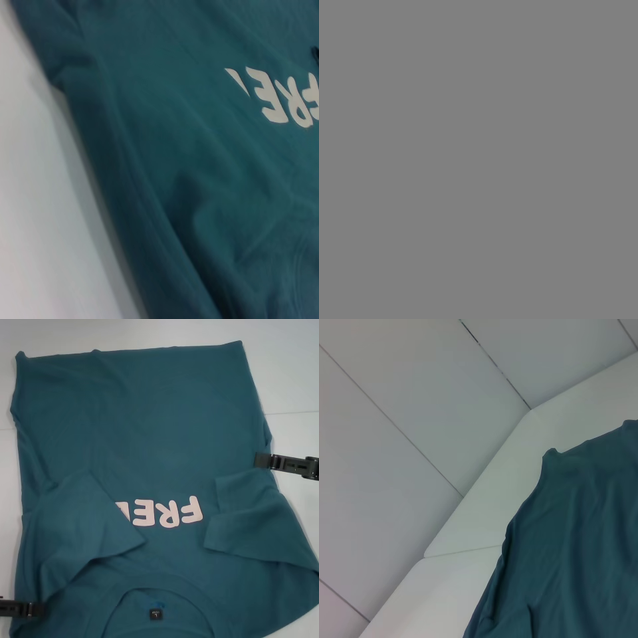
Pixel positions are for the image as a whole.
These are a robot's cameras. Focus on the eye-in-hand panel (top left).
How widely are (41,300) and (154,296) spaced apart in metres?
0.054

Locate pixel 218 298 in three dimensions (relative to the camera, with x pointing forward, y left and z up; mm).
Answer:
(212, -31, -73)

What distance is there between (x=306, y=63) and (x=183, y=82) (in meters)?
0.204

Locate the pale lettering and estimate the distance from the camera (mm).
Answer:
(278, 115), 341 mm

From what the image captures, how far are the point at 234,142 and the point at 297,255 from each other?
0.087 meters

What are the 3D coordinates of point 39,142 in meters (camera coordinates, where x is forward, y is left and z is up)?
(0.203, 0.059, 0.008)

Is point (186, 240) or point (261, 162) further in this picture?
point (261, 162)

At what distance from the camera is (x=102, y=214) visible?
0.674ft

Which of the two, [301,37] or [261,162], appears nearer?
[261,162]

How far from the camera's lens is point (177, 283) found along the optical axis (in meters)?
0.196

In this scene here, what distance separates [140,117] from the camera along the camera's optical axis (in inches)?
9.04

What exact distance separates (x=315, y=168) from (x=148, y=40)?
177mm

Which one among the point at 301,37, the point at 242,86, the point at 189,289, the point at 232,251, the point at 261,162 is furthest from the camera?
the point at 301,37

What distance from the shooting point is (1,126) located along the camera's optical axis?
19.5cm

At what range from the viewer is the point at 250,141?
0.284 metres

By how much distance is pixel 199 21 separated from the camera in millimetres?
329

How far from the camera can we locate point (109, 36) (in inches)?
9.70

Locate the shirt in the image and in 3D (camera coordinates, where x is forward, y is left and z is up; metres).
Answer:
[186,199], at (0.226, -0.015, -0.023)

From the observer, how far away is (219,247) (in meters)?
0.224
